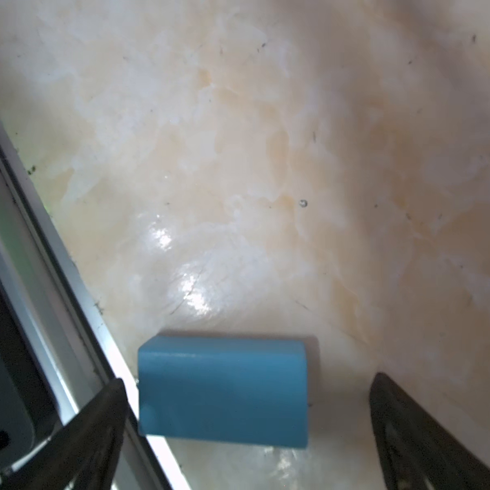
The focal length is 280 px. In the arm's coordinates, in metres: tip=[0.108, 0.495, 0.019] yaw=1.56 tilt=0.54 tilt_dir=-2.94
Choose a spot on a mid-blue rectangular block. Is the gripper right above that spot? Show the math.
Mid-blue rectangular block: pixel (223, 390)
Spot straight below the gripper: (243, 397)
Error right in the image ≈ -0.006 m
Error up in the image ≈ 0.004 m
Image right, in the arm's axes = (cos(yaw), sin(yaw)) = (cos(1.56), sin(1.56)) = (0.011, 1.000)
Image up, in the arm's axes = (-sin(yaw), cos(yaw)) = (-1.000, 0.011)
Move = error right * image right + error up * image up = -0.006 * (0.011, 1.000) + 0.004 * (-1.000, 0.011) = (-0.004, -0.006) m
Goal = tip + move = (0.108, 0.495) + (-0.004, -0.006) = (0.104, 0.489) m
Length of the move = sqrt((-0.004)^2 + (-0.006)^2) = 0.007 m
Lined up (within 0.02 m)? 0.007 < 0.02, so yes
